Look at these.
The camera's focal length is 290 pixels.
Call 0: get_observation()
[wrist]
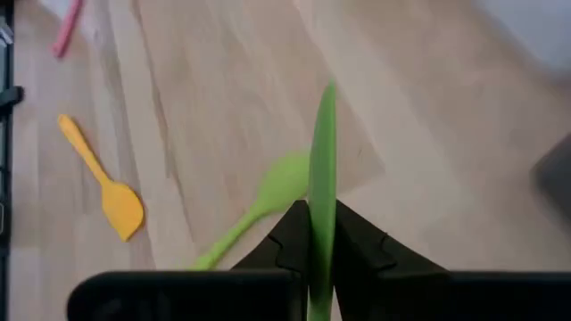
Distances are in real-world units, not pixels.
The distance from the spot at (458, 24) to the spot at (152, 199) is 34.9 centimetres.
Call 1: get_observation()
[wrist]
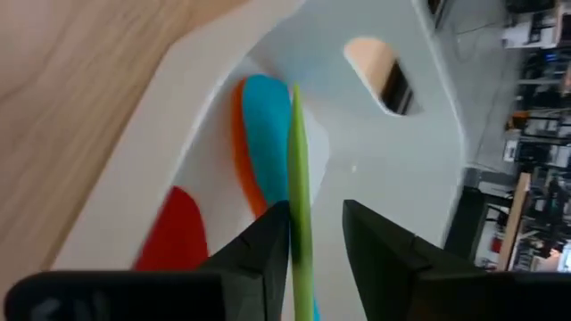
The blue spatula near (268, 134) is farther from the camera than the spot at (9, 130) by 4.7 centimetres.
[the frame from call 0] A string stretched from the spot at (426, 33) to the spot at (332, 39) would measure 9.0 centimetres.
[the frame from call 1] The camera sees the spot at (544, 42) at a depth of 248.6 centimetres.
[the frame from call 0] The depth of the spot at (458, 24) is 27.0 centimetres.
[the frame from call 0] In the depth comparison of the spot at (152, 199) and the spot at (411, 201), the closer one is the spot at (411, 201).
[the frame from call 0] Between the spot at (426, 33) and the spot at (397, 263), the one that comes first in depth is the spot at (397, 263).
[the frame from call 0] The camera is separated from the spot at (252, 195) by 27.5 centimetres.
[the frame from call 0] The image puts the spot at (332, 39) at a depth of 30.4 centimetres.
